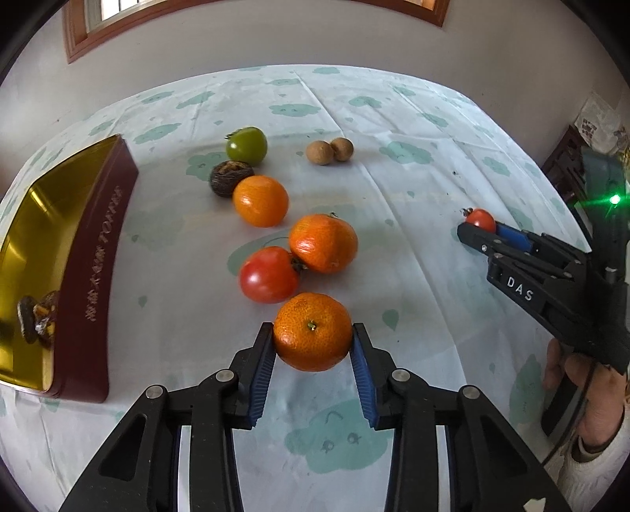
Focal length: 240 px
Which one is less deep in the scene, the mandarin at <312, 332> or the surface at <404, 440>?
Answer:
The surface at <404, 440>
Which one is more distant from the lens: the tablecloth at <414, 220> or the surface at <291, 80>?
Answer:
The surface at <291, 80>
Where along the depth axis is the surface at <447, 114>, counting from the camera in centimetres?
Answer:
33.5 centimetres
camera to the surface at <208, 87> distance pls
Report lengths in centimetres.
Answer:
30.4 centimetres
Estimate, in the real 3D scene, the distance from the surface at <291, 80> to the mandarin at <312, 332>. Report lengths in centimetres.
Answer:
41.6 centimetres
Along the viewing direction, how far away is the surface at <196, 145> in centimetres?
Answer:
21.2 centimetres
